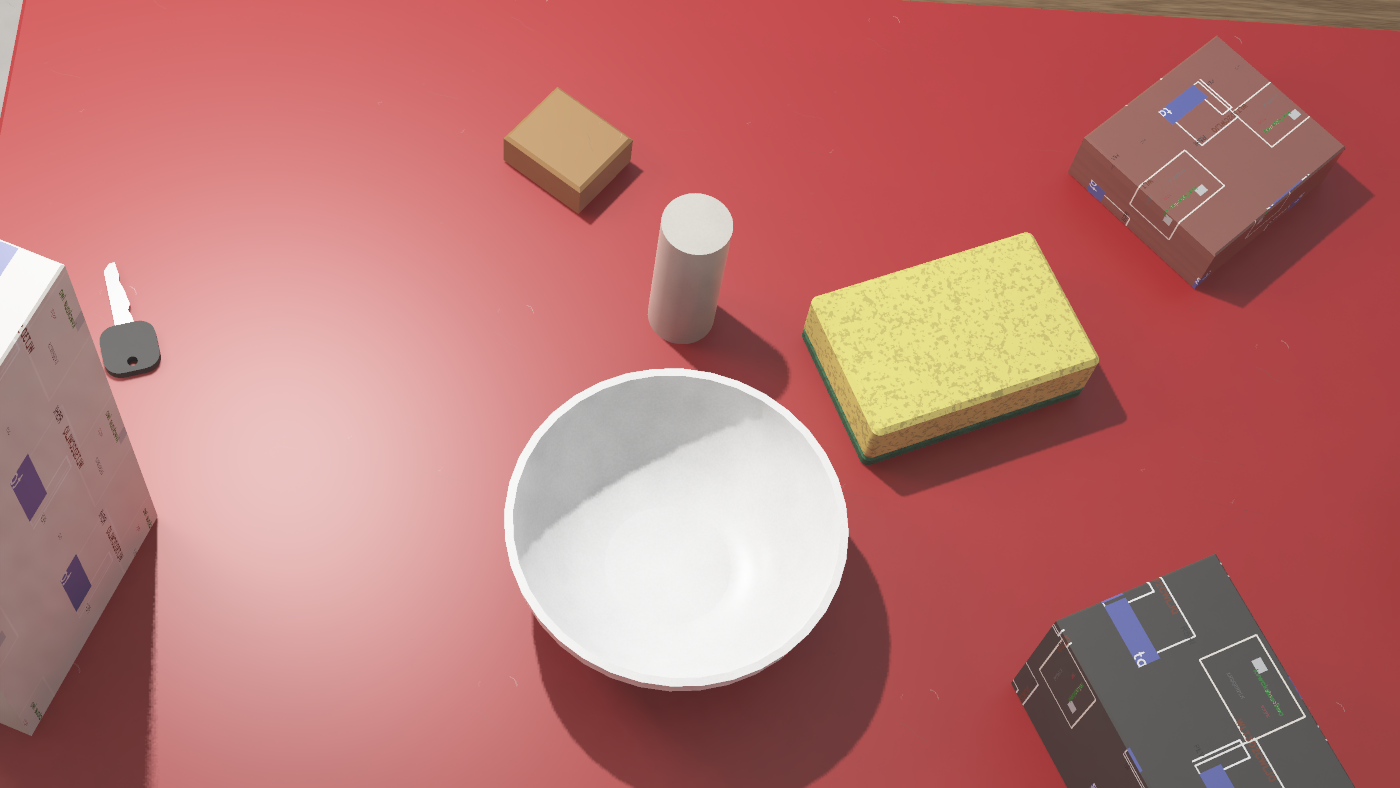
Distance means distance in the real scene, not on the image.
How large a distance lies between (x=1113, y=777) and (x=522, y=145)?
13.28 inches

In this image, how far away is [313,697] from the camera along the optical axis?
2.315 feet

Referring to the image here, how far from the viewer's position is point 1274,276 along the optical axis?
2.713 ft

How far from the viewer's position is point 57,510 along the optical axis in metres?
0.63

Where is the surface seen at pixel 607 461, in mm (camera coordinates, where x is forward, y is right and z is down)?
(743, -35, 25)

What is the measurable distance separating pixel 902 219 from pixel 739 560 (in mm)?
172

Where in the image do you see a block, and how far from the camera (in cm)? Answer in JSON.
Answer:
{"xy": [567, 150], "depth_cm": 80.0}

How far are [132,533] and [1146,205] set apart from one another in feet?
1.38

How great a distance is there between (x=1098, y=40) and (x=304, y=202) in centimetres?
35.3

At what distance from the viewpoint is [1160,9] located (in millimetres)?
1255

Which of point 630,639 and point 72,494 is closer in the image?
point 72,494

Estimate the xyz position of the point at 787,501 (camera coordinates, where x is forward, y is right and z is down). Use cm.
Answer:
(73.8, 3.3, 4.0)

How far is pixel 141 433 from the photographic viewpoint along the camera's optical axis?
746 millimetres

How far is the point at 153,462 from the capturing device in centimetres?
74.1

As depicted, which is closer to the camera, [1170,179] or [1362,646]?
[1362,646]

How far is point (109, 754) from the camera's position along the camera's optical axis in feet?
2.26

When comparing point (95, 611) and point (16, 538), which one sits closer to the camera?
point (16, 538)

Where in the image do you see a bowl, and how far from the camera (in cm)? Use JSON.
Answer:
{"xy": [675, 529], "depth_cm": 74.4}

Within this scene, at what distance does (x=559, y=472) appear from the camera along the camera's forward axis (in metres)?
0.73
